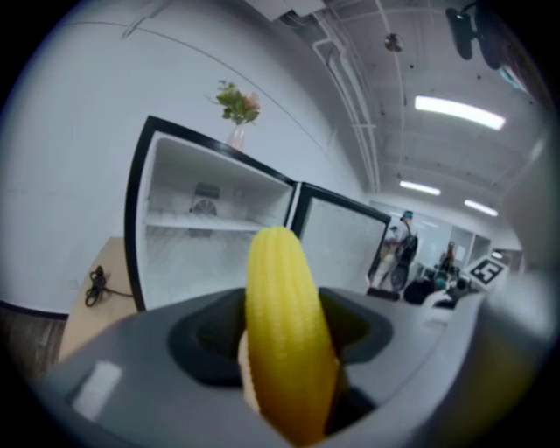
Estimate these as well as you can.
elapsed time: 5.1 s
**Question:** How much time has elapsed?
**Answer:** 5.1 s

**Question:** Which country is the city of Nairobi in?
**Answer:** Nairobi is in Kenya.

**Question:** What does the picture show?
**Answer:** A wide-angle view from a gripper holding a yellow corn cob in front of an open, mostly empty small fridge in a large white room.

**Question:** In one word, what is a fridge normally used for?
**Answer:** Cooling

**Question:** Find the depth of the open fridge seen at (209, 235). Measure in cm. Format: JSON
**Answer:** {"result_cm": 44.2}

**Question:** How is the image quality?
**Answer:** Slightly blurry, with fisheye distortion

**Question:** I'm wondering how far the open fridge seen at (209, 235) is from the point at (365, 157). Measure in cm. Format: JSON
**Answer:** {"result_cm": 331.8}

